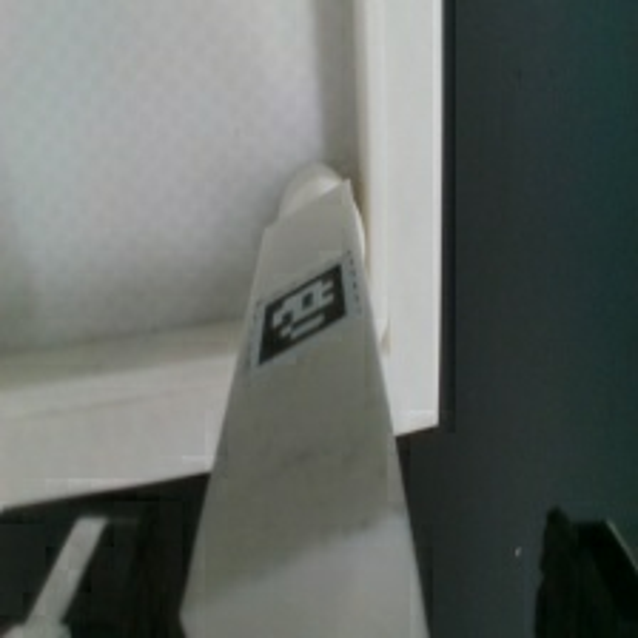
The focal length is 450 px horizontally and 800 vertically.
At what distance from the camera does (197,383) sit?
0.173 m

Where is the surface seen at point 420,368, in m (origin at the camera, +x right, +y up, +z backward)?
(0.039, -0.012, -0.181)

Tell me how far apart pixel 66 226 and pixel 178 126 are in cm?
5.1

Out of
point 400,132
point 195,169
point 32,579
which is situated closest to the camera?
point 400,132

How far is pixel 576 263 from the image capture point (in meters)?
0.213

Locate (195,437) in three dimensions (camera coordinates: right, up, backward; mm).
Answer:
(-50, -27, -176)

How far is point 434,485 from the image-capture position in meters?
0.225

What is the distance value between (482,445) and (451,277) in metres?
0.053

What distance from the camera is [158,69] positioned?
0.178 metres

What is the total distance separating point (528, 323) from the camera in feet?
0.705

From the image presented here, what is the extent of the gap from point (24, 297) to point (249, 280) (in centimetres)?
9.2

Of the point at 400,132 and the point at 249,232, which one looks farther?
the point at 249,232

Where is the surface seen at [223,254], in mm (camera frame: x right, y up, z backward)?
(-43, 14, -193)

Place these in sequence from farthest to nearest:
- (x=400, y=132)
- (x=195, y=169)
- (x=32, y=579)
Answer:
(x=32, y=579) → (x=195, y=169) → (x=400, y=132)

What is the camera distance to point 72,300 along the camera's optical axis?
0.190 metres

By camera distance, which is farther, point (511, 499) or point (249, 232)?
point (511, 499)

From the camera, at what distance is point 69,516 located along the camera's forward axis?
0.676ft

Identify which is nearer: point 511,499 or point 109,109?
point 109,109

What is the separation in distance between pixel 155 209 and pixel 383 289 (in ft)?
0.314

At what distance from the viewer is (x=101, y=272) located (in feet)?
0.620

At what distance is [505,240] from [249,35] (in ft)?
0.407

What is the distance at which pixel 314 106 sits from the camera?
0.610 feet

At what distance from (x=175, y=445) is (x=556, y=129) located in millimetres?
180
